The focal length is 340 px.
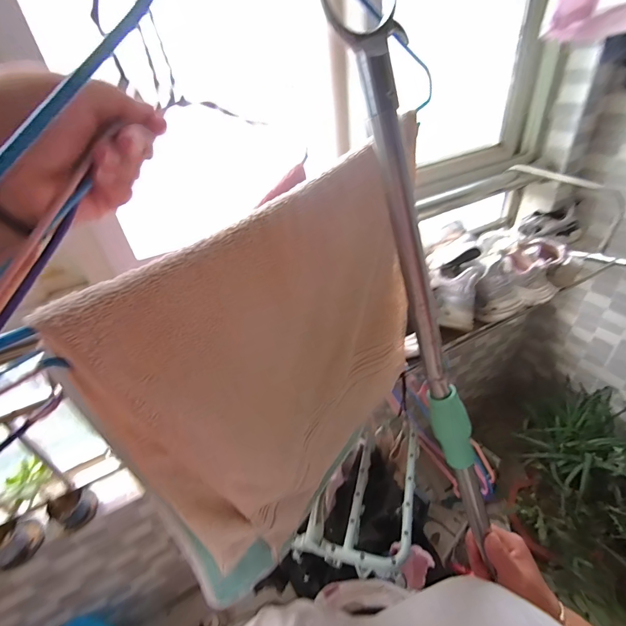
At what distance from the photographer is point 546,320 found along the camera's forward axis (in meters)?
1.501

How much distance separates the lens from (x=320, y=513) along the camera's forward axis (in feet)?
2.013

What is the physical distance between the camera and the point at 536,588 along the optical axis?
1.187 ft

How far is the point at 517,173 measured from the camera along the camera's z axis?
1051 mm

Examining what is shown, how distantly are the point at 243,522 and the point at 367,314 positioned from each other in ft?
0.761

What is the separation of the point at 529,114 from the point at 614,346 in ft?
2.963

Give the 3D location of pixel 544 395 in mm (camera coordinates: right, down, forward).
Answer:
(1033, 370, 1519)

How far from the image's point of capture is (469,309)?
0.735 m

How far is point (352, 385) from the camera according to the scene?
1.484 feet

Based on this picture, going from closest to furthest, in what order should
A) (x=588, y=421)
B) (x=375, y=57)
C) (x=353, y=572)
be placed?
(x=375, y=57), (x=353, y=572), (x=588, y=421)

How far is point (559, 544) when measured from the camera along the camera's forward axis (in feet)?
3.573

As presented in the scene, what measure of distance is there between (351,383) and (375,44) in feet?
1.166

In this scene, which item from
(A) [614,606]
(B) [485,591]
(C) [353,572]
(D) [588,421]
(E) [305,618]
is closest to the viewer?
(E) [305,618]

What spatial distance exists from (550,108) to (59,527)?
1.839 metres

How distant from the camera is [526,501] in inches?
46.58

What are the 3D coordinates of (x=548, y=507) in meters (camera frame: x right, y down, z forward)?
(0.855, 0.706, 1.237)

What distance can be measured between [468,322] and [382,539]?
51.6cm

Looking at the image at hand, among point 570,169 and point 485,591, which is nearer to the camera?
point 485,591

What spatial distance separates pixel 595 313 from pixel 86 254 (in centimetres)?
166.2

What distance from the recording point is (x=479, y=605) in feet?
0.991

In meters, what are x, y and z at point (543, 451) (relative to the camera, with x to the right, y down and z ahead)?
(0.918, 0.550, 1.357)

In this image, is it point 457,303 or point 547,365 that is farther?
point 547,365

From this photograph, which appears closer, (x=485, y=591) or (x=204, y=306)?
(x=204, y=306)
